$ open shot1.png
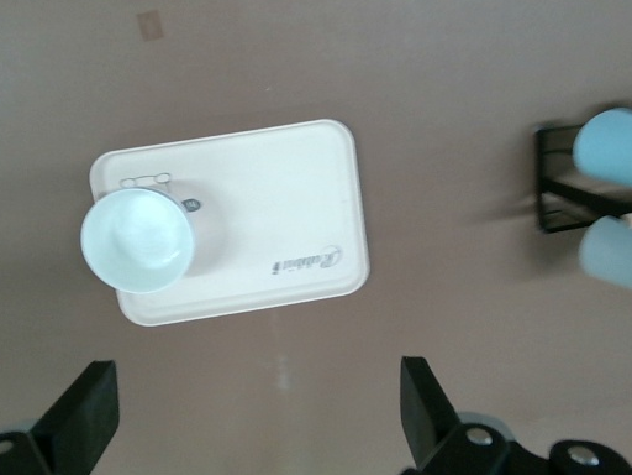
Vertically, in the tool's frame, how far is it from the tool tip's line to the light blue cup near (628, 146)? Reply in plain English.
7.4 cm up in the wrist view.

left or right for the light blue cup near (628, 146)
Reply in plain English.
Looks like right.

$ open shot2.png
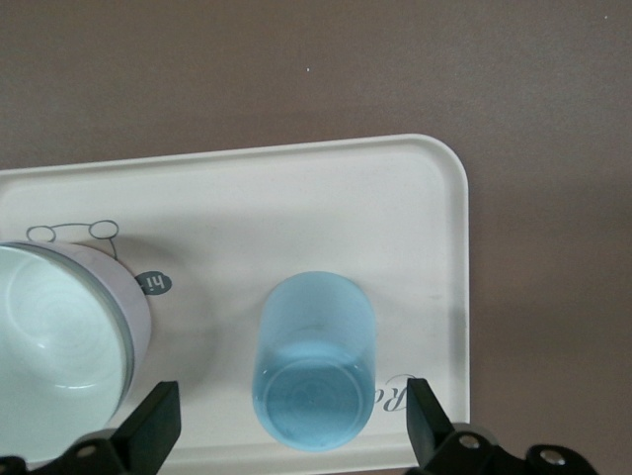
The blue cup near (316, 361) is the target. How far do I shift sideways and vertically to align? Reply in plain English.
Approximately 0.9 cm right and 1.2 cm up.

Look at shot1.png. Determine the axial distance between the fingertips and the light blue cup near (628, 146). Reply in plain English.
That'd be 29.2 cm.

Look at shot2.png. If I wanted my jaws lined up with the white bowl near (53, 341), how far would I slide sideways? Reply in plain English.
15.5 cm left, roughly.

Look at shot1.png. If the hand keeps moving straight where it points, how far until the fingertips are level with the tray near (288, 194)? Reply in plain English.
41.1 cm more.

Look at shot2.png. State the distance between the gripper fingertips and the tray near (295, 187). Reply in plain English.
Something like 11.7 cm.

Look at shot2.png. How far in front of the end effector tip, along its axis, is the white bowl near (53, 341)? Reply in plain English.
Roughly 7.2 cm.

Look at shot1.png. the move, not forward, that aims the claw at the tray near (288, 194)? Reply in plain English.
Needs 0.6 cm right and 1.6 cm up to point at the tray near (288, 194).

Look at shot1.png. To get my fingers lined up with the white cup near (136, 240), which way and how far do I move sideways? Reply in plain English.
17.1 cm left to line up with the white cup near (136, 240).

